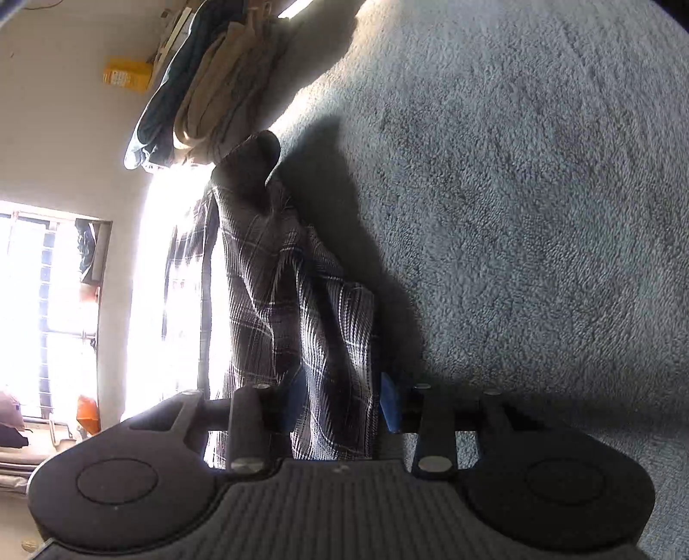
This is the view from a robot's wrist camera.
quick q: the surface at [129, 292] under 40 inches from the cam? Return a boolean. false
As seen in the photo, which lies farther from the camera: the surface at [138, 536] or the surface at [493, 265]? The surface at [493, 265].
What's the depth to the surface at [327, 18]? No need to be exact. Somewhere near 10 inches.
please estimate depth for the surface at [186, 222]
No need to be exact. I'd estimate 17 inches.
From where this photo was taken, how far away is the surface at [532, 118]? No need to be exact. About 4 inches from the camera.
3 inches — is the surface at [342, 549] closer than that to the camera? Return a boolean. true
